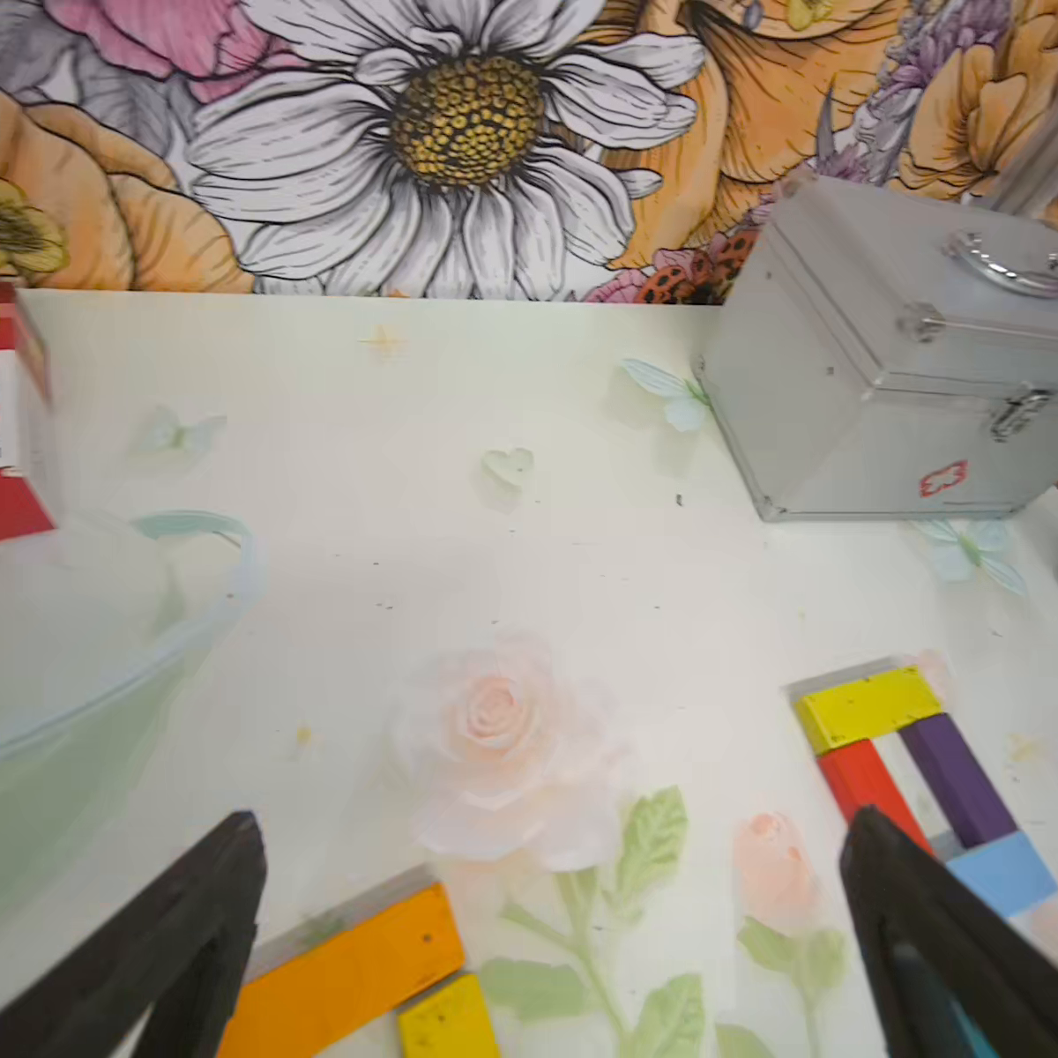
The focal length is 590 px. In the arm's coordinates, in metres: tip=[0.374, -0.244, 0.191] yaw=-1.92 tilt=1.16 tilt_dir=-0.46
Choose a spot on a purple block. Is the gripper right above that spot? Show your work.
Purple block: pixel (981, 821)
Going straight down, the gripper lands at: (447, 948)
Error right in the picture ≈ 0.274 m
Error up in the picture ≈ 0.056 m
Picture right, in the arm's axes = (cos(yaw), sin(yaw)) = (cos(-1.92), sin(-1.92)) = (-0.342, -0.940)
Picture up, in the arm's axes = (-sin(yaw), cos(yaw)) = (0.940, -0.342)
Move = error right × picture right + error up × picture up = 0.274 × (-0.342, -0.940) + 0.056 × (0.940, -0.342) = (-0.041, -0.277) m
New position = tip + move = (0.374, -0.244) + (-0.041, -0.277) = (0.333, -0.521) m
Distance to move = √((-0.041)² + (-0.277)²) = 0.280 m
Lined up (within 0.02 m)? 0.280 ≥ 0.02, so no
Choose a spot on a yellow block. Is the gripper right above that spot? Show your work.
Yellow block: pixel (846, 714)
Going straight down, the gripper lands at: (447, 948)
Error right in the picture ≈ 0.211 m
Error up in the picture ≈ 0.105 m
Picture right, in the arm's axes = (cos(yaw), sin(yaw)) = (cos(-1.92), sin(-1.92)) = (-0.342, -0.940)
Picture up, in the arm's axes = (-sin(yaw), cos(yaw)) = (0.940, -0.342)
Move = error right × picture right + error up × picture up = 0.211 × (-0.342, -0.940) + 0.105 × (0.940, -0.342) = (0.027, -0.234) m
New position = tip + move = (0.374, -0.244) + (0.027, -0.234) = (0.401, -0.478) m
Distance to move = √(0.027² + (-0.234)²) = 0.236 m
Lined up (within 0.02 m)? 0.236 ≥ 0.02, so no
